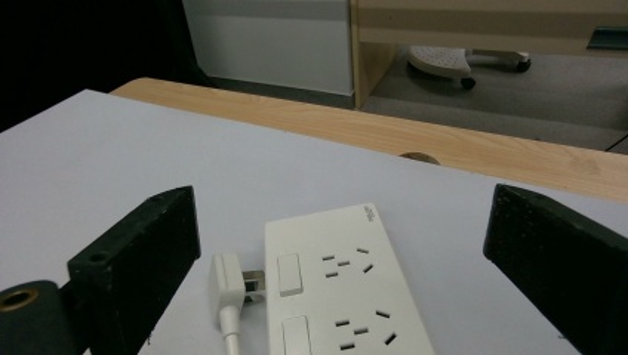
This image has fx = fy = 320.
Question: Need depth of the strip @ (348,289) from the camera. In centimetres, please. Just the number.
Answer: 19.4

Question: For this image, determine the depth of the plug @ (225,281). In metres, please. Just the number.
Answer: 0.195

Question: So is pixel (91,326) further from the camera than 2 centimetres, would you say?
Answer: Yes

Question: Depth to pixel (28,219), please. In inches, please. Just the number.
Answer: 12.3

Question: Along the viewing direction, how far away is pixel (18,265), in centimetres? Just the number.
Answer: 27.0

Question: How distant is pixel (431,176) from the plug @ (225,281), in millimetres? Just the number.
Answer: 198

